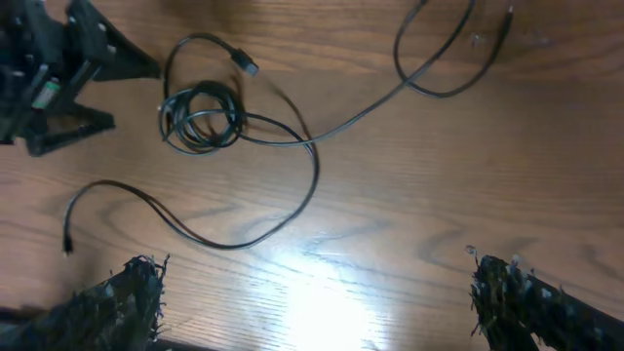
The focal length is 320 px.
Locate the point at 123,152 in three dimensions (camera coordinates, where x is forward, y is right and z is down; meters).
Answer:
(0.449, -0.265, -0.030)

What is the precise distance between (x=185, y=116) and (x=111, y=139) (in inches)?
4.84

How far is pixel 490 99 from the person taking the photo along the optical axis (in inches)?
14.24

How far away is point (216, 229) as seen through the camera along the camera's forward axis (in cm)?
42.5

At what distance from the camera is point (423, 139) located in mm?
376

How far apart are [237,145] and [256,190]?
0.212 ft

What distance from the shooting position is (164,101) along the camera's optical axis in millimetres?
431

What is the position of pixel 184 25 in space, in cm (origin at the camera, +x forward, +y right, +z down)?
(42.9, -17.0, -20.2)

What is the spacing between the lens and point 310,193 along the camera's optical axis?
1.316 ft

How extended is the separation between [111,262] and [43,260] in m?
0.120

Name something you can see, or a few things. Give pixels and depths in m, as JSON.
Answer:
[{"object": "coil", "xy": [200, 116], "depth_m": 0.427}]

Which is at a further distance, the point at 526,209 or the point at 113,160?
the point at 113,160

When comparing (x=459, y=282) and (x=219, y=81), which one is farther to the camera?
(x=219, y=81)

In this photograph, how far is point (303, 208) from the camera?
0.403 metres

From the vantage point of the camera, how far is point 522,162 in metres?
0.357

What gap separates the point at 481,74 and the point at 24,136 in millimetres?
460

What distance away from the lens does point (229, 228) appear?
0.422m

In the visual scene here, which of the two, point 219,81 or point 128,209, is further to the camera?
point 128,209
